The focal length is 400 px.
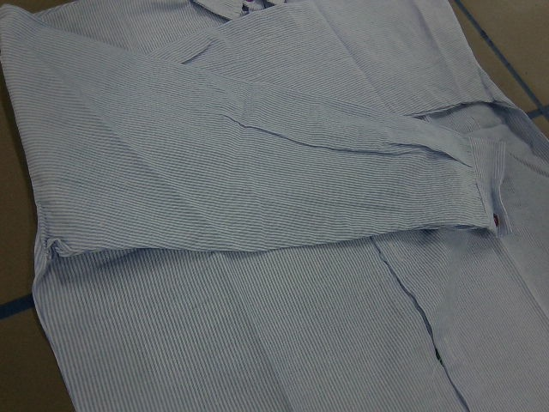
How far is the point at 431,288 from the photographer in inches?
14.01

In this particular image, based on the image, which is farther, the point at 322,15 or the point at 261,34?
the point at 322,15

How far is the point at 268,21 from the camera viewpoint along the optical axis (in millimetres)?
438

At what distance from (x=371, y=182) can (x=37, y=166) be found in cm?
28.9

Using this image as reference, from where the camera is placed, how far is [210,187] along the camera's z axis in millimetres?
342

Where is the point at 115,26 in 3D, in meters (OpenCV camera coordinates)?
(-0.158, -0.180, 0.393)

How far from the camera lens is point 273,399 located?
0.29 metres

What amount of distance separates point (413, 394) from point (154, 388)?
196 millimetres

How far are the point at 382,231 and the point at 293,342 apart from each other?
5.12 inches

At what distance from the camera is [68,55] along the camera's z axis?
0.37 m

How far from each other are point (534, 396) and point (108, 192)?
39.5cm

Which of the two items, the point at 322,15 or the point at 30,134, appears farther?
the point at 322,15

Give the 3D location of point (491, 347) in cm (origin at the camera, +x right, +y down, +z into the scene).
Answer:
(18.8, 12.1, 34.7)

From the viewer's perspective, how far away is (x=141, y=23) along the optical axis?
40.3cm

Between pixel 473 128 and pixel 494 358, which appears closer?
pixel 494 358

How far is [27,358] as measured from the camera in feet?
0.86

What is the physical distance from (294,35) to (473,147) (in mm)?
232

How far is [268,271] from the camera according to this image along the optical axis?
326 mm

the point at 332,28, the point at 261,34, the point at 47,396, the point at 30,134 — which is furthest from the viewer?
the point at 332,28

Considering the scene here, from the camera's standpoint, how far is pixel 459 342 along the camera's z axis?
13.42 inches

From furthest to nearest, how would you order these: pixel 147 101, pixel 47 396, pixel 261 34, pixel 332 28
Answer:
pixel 332 28 → pixel 261 34 → pixel 147 101 → pixel 47 396

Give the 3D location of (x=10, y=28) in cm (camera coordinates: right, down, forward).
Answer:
(-24.2, -16.5, 36.3)

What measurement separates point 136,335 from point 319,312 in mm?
139
